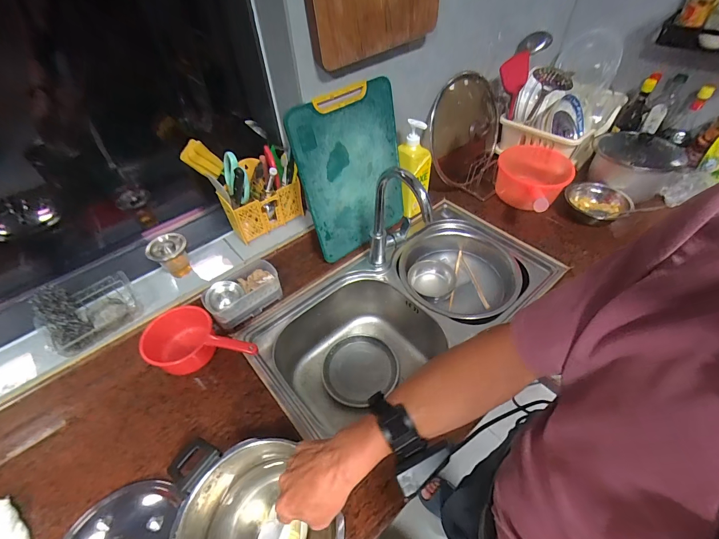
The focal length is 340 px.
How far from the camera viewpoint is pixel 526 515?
1.082ft

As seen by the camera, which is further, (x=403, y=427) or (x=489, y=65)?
(x=489, y=65)

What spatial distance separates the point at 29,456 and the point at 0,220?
82.8cm

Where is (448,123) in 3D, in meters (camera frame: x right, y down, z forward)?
(0.286, -0.469, 1.083)

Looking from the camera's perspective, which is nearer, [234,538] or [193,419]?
[234,538]

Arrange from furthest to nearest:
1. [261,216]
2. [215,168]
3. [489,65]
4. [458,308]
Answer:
[489,65] > [458,308] > [261,216] > [215,168]

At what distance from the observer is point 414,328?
3.400 ft

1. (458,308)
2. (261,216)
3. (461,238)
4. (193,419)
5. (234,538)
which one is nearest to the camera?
(234,538)

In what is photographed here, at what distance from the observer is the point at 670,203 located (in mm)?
984

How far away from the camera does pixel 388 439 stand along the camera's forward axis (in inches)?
14.79

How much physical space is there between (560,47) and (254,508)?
62.53 inches

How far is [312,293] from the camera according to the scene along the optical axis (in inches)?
34.42

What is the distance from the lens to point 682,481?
0.20 metres

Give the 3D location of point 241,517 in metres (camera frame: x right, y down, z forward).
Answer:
(-0.184, 0.386, 0.528)

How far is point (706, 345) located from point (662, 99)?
4.115 ft

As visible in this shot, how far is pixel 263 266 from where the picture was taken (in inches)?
33.06

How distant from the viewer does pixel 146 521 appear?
53.9 centimetres

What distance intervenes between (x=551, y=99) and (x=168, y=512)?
4.694 feet

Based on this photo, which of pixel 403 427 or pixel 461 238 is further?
pixel 461 238

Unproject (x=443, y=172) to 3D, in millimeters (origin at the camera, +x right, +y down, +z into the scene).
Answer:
(267, -308, 1072)

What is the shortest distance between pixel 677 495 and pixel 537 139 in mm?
1087

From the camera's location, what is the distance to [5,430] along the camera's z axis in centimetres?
64.1

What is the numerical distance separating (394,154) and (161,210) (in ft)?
2.25
